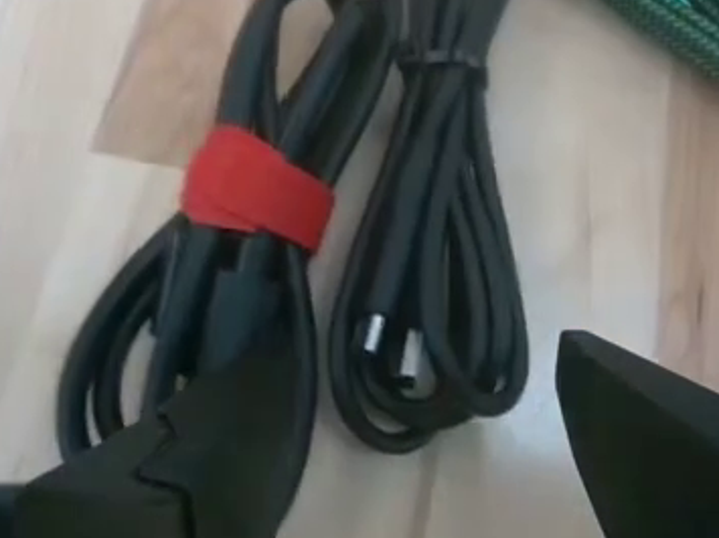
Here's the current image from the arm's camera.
Quick check: width of the red strap in m? Tell me briefly. -> roughly 0.017 m
Need to know how long the red strap is before moving on. Report lengths in m. Tell me briefly. -> Maybe 0.028 m.
How far is the red strap from me, looking through this camera in m? Tell me briefly. -> Maybe 0.123 m.
